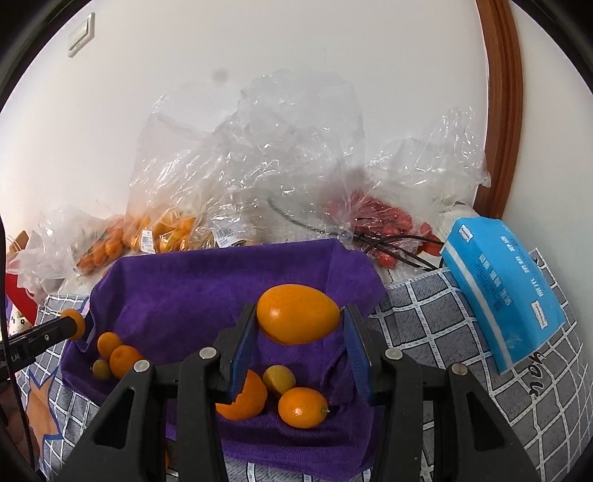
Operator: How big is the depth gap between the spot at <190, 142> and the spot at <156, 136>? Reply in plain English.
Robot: My estimate is 3.8 cm.
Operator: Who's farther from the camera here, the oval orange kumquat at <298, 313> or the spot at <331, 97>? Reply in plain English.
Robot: The spot at <331, 97> is more distant.
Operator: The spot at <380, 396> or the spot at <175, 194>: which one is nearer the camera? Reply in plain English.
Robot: The spot at <380, 396> sits closer.
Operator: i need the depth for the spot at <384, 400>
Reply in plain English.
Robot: Its depth is about 6.3 cm.
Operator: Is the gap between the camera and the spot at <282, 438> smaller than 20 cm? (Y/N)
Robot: Y.
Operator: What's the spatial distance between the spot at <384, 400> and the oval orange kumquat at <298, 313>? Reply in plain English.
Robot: Looks like 5.5 cm.
